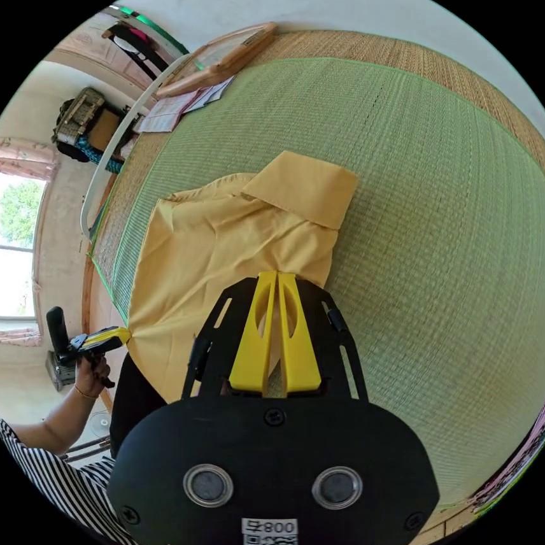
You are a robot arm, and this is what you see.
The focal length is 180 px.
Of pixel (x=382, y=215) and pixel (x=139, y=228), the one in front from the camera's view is pixel (x=382, y=215).
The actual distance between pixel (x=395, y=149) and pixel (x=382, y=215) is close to eleven centimetres.
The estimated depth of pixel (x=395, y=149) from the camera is eighteen centimetres.
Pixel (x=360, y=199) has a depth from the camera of nineteen centimetres.
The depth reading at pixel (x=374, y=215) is nineteen centimetres.
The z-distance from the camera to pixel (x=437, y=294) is fifteen centimetres.
